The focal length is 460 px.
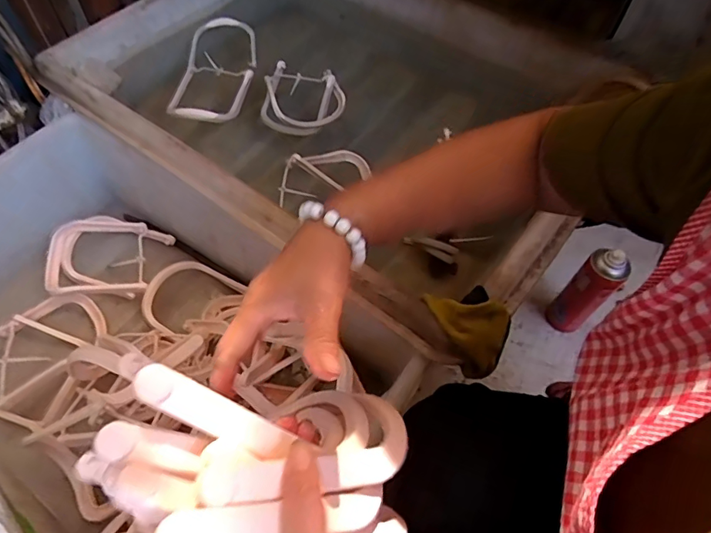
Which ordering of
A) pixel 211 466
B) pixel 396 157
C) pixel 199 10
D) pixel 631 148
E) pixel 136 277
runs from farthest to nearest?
pixel 199 10
pixel 396 157
pixel 136 277
pixel 631 148
pixel 211 466

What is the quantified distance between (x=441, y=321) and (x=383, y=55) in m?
1.10

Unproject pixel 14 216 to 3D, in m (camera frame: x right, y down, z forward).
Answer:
(-0.721, -0.106, 0.940)

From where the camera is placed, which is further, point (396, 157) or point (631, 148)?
point (396, 157)

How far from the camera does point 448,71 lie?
1374 millimetres

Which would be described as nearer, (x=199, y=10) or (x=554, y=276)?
(x=554, y=276)

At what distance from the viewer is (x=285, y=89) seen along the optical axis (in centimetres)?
118.9

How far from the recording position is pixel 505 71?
1245 mm

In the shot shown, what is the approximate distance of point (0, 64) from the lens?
1.04 meters

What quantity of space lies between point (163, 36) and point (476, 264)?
105.7 cm

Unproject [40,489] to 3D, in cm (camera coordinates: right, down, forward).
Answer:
(-52.3, 37.0, 75.1)

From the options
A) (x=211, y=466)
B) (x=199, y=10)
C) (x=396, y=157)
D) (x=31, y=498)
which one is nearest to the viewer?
(x=211, y=466)

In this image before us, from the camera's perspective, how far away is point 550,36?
1257 mm

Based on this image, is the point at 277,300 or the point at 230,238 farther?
the point at 230,238

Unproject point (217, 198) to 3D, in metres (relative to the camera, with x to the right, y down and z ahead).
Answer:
(-0.244, -0.120, 0.795)

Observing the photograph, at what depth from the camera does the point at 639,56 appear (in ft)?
3.73

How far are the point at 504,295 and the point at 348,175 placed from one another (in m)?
0.45

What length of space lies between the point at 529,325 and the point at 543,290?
3.69 inches

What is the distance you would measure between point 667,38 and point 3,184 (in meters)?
1.49

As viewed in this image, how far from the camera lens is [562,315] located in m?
0.91

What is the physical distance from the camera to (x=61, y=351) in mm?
879

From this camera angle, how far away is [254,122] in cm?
119.3

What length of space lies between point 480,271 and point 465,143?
0.60 meters
